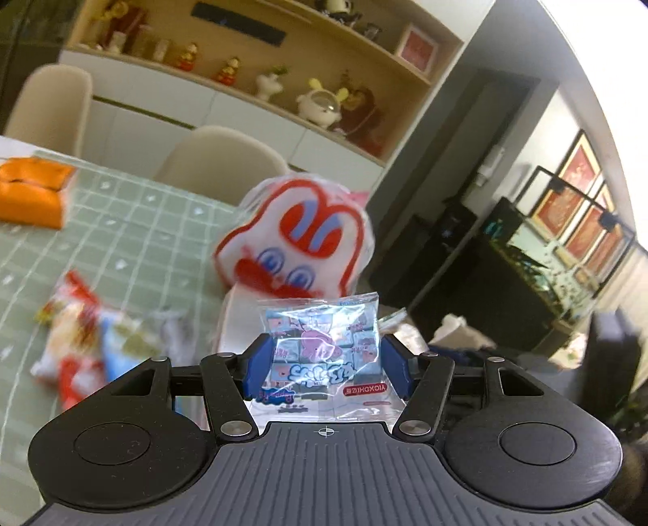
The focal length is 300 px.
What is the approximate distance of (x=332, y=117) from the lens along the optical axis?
130.4 centimetres

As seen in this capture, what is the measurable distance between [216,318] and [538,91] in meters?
2.678

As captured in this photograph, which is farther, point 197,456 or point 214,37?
point 214,37

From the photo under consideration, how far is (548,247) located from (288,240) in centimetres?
225.5

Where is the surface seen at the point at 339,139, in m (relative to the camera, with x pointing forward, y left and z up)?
(1.279, -0.071, 0.572)

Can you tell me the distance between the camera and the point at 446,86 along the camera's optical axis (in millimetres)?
2511

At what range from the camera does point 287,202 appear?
0.385 meters

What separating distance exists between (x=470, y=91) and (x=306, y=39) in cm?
216.7

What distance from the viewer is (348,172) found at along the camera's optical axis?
4.461 ft

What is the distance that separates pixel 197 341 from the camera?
347 millimetres

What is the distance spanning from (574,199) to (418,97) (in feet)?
7.239

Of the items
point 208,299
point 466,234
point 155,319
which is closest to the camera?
point 155,319

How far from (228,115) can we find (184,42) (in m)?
0.522

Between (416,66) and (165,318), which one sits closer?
(165,318)

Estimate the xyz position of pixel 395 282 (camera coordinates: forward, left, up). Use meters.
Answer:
(2.346, -0.561, -0.119)

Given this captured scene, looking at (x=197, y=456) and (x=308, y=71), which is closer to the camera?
(x=197, y=456)

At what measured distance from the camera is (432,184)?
2.890 m

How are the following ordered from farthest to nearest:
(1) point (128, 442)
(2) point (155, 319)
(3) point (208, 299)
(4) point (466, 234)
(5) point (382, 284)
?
(5) point (382, 284) > (4) point (466, 234) > (3) point (208, 299) > (2) point (155, 319) > (1) point (128, 442)

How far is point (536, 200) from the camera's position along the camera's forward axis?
2.069 meters

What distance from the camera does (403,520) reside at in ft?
0.115

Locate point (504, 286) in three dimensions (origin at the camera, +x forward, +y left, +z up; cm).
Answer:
(176.9, -120.3, -13.0)

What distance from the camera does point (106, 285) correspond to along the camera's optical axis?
0.324 meters

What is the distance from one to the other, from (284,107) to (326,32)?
445 millimetres
